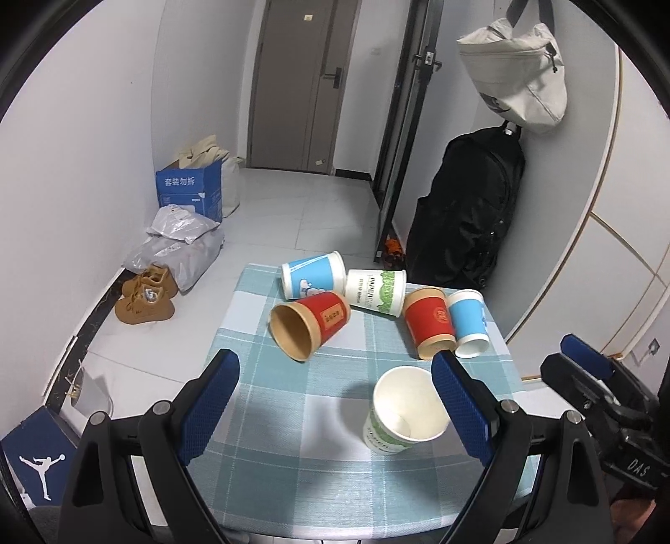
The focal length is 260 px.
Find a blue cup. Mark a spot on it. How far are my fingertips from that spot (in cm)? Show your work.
Where the fingertips would meet: pixel (333, 352), depth: about 13.1 cm
Blue cup: pixel (310, 276), depth: about 34.2 cm
Forward = object depth - fingertip depth = 34.2 - 13.1 = 21.1 cm
Right of the fingertips: about -3.1 cm
Down from the fingertips: about -4.6 cm
Distance = sqrt(forward^2 + right^2 + down^2) = sqrt(21.1^2 + (-3.1)^2 + (-4.6)^2) = 21.8 cm
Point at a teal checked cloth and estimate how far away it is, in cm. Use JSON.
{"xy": [287, 465], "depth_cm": 19.3}
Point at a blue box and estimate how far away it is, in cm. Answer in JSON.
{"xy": [194, 189], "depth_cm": 100.6}
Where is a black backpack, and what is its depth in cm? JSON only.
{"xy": [461, 221], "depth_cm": 48.2}
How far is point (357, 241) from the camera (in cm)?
138.5
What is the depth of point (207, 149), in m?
1.107
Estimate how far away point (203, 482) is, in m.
0.159
